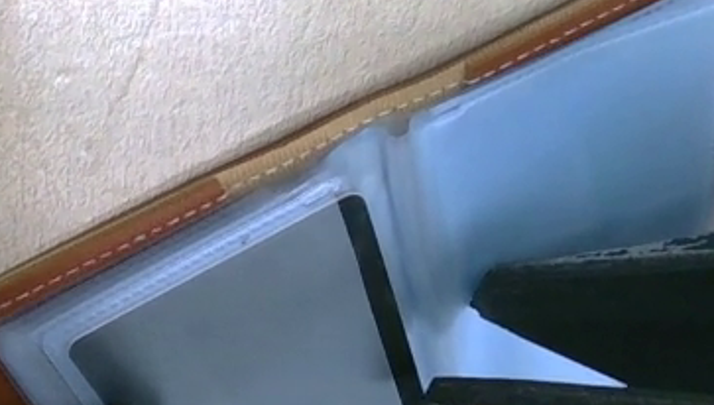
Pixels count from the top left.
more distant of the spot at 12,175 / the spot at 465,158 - the spot at 465,158
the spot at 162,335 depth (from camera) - 14 centimeters
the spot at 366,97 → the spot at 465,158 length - 2 centimeters
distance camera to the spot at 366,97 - 14 centimeters
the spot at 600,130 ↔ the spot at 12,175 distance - 10 centimeters
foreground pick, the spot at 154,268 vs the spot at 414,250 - the spot at 154,268
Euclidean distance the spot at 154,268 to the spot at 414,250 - 5 centimeters
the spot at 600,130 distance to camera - 16 centimeters
